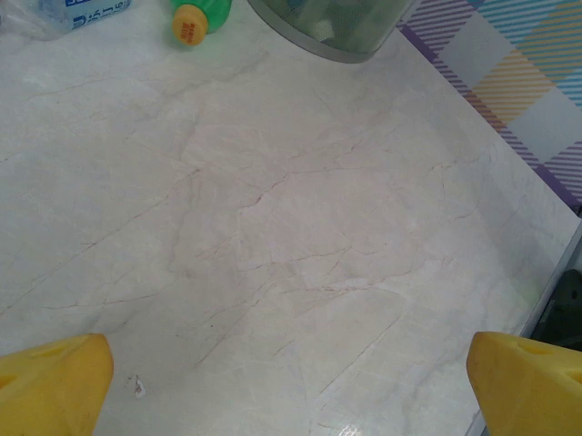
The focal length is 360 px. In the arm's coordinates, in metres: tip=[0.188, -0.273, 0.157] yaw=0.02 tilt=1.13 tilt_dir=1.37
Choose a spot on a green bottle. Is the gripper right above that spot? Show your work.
Green bottle: at (196, 17)
Where the gripper would land: (183, 417)
Offset right in the picture ~ -0.048 m, ignoring height (the point only appears right of the landing spot because of the viewpoint)
Offset up in the picture ~ 0.301 m
Picture right, in the arm's axes = (cos(yaw), sin(yaw)) = (cos(0.02), sin(0.02)) = (1.000, 0.020)
Picture up, in the arm's axes = (-sin(yaw), cos(yaw)) = (-0.020, 1.000)
Move = offset right * picture right + offset up * picture up = -0.048 * (1.000, 0.020) + 0.301 * (-0.020, 1.000) = (-0.054, 0.300) m
Goal = tip + move = (0.188, -0.273) + (-0.054, 0.300) = (0.134, 0.027) m
Distance to move = sqrt((-0.054)**2 + 0.300**2) = 0.305 m
Lined up (within 0.02 m)? 0.305 >= 0.02, so no
